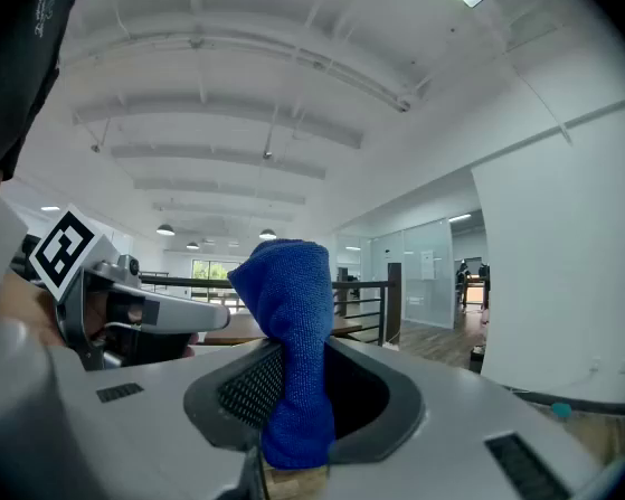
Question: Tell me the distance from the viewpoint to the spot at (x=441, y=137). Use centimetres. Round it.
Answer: around 150cm

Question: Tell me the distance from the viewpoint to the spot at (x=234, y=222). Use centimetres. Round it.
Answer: around 638cm

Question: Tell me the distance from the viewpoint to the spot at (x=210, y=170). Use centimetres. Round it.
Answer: around 369cm

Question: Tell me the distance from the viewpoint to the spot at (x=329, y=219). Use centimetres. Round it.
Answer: around 396cm

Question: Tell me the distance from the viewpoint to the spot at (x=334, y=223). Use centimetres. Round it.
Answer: around 371cm

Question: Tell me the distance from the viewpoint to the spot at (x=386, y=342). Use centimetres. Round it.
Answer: around 206cm

